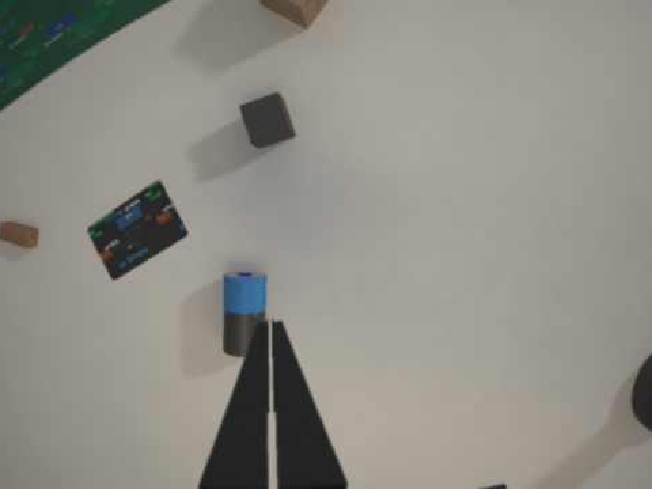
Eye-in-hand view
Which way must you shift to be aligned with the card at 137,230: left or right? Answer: left
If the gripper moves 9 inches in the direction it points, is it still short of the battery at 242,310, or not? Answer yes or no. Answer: no
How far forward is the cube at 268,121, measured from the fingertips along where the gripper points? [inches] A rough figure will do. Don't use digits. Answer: eight inches
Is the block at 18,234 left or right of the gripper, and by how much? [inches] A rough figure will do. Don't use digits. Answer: left by nine inches
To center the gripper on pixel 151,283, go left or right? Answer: left
